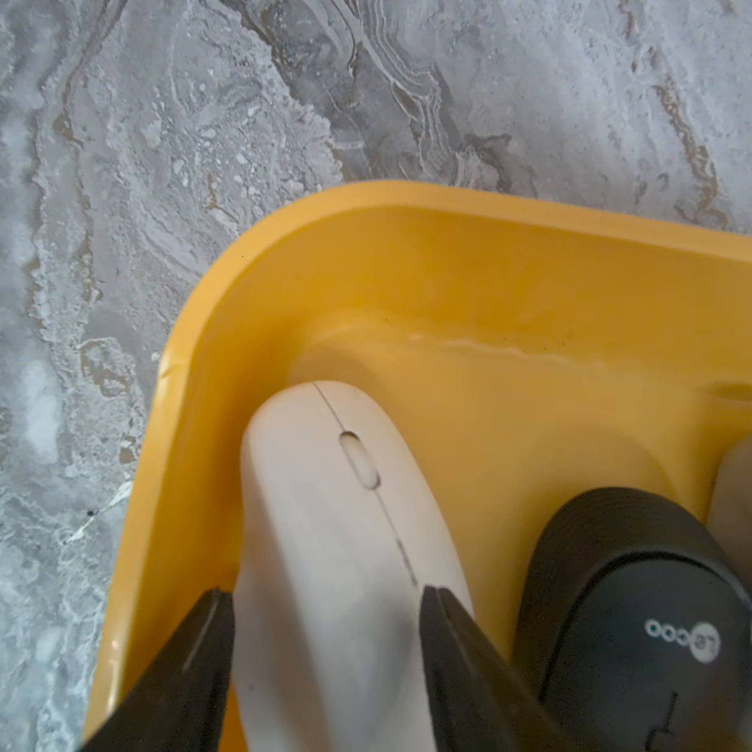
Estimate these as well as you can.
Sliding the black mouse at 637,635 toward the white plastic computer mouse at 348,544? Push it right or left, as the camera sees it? Left.
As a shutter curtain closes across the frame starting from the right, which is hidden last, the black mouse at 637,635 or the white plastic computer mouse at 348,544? The white plastic computer mouse.
